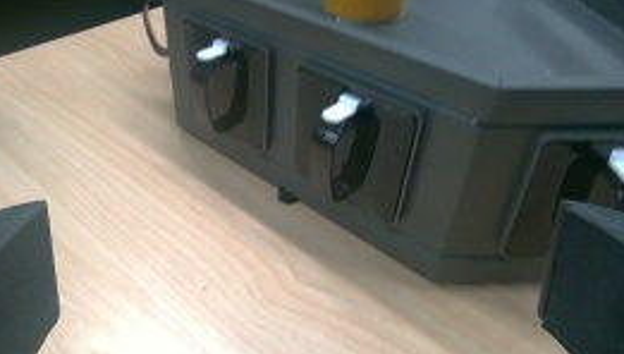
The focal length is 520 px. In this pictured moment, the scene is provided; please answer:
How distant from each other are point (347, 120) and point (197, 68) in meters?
0.114

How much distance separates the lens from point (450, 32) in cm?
34.4

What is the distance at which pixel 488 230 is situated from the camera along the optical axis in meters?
0.287

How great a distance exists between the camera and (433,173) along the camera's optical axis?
0.916ft

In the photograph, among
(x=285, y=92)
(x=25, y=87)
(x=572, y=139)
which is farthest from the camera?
(x=25, y=87)

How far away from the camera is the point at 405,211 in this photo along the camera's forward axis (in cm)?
30.7

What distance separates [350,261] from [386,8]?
0.162 m

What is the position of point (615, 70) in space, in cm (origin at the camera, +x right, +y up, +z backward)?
(16.5, 5.8, -30.6)

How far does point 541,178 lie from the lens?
0.868 feet

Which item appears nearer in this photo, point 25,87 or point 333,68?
point 333,68

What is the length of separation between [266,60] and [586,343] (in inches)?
10.43

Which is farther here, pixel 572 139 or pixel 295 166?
pixel 295 166

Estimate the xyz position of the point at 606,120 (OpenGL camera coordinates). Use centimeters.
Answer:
(13.1, 2.5, -25.0)

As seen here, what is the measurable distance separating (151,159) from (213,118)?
90 millimetres

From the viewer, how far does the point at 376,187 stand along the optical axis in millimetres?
308

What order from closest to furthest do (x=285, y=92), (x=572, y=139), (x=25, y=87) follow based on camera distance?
1. (x=572, y=139)
2. (x=285, y=92)
3. (x=25, y=87)

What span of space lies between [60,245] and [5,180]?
9.9cm

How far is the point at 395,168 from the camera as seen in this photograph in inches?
11.46

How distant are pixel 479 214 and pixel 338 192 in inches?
2.97

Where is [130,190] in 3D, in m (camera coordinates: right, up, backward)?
(-0.137, -0.010, -0.380)

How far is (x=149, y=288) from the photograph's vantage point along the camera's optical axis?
304 millimetres

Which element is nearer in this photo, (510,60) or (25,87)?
(510,60)

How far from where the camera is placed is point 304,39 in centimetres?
30.1
